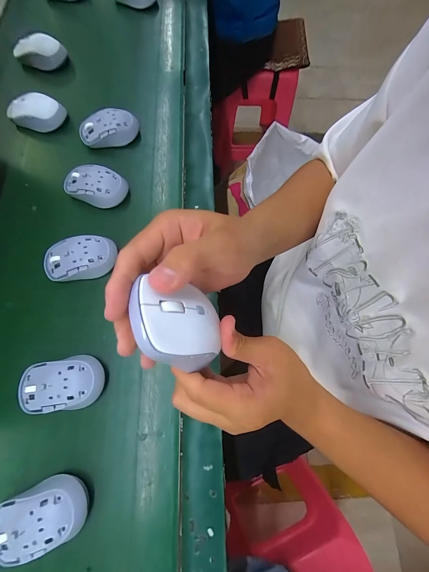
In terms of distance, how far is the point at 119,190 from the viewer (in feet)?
1.247

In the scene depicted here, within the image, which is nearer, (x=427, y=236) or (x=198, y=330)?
(x=198, y=330)

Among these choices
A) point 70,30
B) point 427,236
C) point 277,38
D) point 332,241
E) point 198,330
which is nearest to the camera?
point 198,330

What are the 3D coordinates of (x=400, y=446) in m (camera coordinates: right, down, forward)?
(0.191, 0.164, 0.248)

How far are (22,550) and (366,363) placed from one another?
0.403 meters

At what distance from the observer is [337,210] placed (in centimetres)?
25.8

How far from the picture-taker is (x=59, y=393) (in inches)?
11.21

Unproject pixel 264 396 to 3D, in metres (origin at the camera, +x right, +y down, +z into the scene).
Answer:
(0.038, 0.082, 0.180)

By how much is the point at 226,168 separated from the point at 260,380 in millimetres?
1192

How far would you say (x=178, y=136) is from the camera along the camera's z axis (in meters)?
0.457

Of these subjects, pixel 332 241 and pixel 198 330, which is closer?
pixel 198 330

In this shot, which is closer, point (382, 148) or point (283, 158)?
point (382, 148)

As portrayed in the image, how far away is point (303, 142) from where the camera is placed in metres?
0.734

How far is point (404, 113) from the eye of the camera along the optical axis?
7.42 inches

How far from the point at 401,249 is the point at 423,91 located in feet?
0.379

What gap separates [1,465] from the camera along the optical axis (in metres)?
1.001

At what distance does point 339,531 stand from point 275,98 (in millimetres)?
1329

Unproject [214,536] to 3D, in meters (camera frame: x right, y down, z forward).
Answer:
(0.000, 0.285, 0.275)

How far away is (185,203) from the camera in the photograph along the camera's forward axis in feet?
1.354

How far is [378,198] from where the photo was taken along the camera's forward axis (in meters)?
0.219

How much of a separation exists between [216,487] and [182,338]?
0.256 m

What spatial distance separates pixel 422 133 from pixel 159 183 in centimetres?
34.8

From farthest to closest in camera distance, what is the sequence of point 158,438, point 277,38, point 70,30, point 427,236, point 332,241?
1. point 277,38
2. point 70,30
3. point 158,438
4. point 332,241
5. point 427,236
